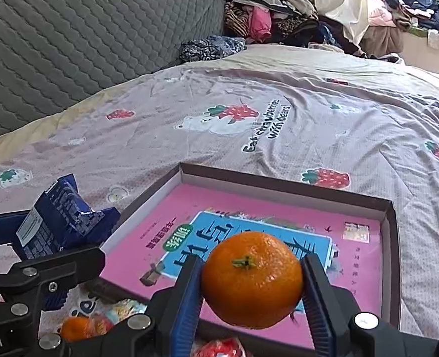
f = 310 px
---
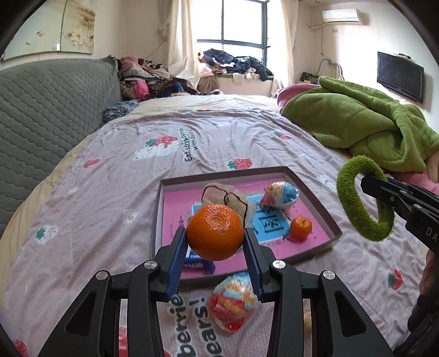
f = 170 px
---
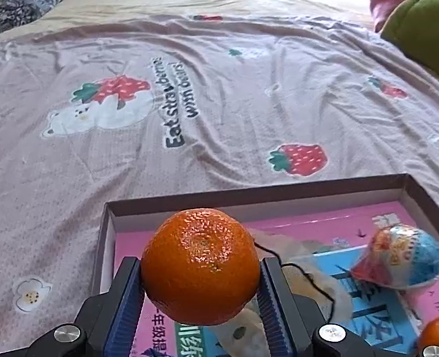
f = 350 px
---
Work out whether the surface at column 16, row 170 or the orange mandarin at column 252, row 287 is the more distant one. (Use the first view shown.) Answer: The surface at column 16, row 170.
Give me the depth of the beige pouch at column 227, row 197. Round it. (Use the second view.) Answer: 11 inches.
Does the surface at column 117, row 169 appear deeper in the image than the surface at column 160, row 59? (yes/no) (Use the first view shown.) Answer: No.
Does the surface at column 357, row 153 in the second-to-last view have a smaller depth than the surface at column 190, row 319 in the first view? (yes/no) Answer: No.
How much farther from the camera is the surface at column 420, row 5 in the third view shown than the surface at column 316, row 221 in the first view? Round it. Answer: 10 inches.
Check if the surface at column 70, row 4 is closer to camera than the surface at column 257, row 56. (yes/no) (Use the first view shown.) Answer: Yes.
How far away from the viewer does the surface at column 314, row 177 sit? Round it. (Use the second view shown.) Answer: 16 inches.
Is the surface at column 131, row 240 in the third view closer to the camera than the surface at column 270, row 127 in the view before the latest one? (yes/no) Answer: Yes.
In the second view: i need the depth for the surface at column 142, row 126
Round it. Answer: 28 inches.
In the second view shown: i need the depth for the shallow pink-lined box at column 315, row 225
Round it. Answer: 11 inches.
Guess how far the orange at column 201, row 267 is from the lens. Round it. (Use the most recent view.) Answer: 4 inches.
